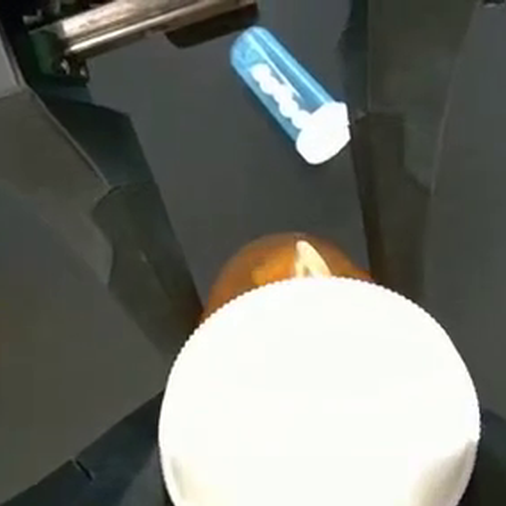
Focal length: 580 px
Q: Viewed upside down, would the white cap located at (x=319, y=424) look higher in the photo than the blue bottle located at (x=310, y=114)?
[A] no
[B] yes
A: [B] yes
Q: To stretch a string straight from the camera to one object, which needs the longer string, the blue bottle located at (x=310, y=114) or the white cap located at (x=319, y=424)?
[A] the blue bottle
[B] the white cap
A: [A] the blue bottle
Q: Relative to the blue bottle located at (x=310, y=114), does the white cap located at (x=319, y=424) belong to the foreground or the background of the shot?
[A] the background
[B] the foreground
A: [B] the foreground
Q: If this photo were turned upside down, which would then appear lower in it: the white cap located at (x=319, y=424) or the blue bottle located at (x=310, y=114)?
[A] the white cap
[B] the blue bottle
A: [B] the blue bottle
